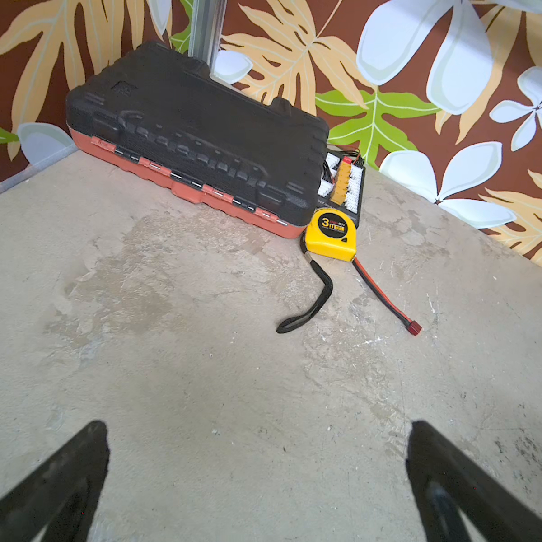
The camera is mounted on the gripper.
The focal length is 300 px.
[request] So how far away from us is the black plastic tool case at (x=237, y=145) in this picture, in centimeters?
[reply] Roughly 32.1 cm from the viewpoint.
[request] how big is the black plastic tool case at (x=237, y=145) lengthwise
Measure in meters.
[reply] Somewhere around 0.258 m.
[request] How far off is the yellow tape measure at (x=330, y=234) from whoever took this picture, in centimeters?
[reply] Maybe 34.0 cm.
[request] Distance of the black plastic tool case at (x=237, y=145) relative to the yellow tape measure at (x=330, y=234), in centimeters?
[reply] Looks like 13.5 cm.
